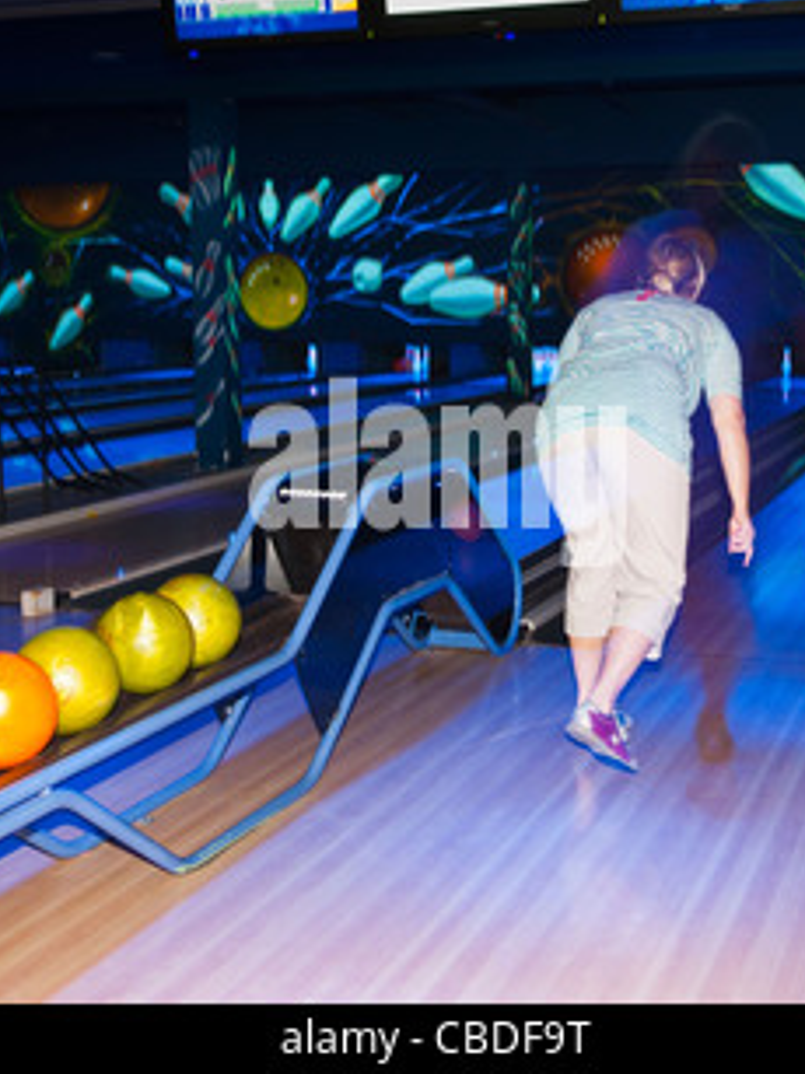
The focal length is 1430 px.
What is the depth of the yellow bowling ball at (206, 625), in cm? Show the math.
Opposite edges: (182, 574), (221, 660)
Actual size ~ 20.2 cm
Size in the image = sqrt((221 - 182)**2 + (660 - 574)**2) = 94 px
Depth = focal length * actual size / size in the image = 1430 * 20.2 / 94 = 307.3 cm
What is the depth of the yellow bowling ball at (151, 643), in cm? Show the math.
Opposite edges: (127, 596), (169, 688)
Actual size ~ 19.7 cm
Size in the image = sqrt((169 - 127)**2 + (688 - 596)**2) = 101 px
Depth = focal length * actual size / size in the image = 1430 * 19.7 / 101 = 278.9 cm
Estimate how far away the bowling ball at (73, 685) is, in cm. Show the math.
Opposite edges: (49, 628), (95, 726)
Actual size ~ 19.5 cm
Size in the image = sqrt((95 - 49)**2 + (726 - 628)**2) = 108 px
Depth = focal length * actual size / size in the image = 1430 * 19.5 / 108 = 258.2 cm
